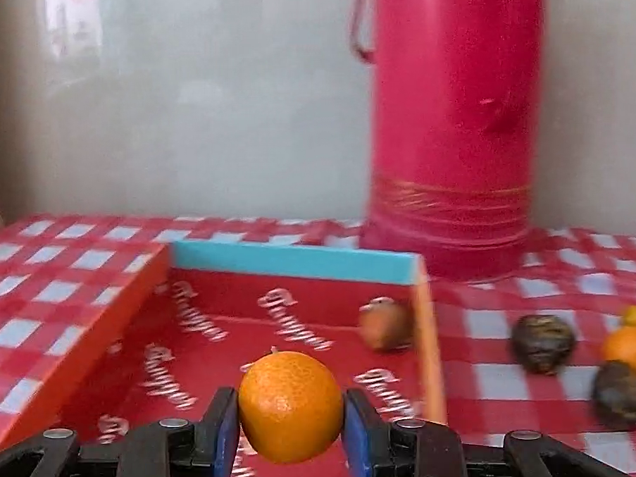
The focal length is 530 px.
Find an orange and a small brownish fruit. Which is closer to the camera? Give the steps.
Orange: pixel (289, 399), depth ≈ 12.9 cm
Small brownish fruit: pixel (544, 342), depth ≈ 29.9 cm
Comparison: 12.9 < 29.9
Answer: orange
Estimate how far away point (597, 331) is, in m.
0.337
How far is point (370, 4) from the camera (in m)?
0.432
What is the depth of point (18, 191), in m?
0.624
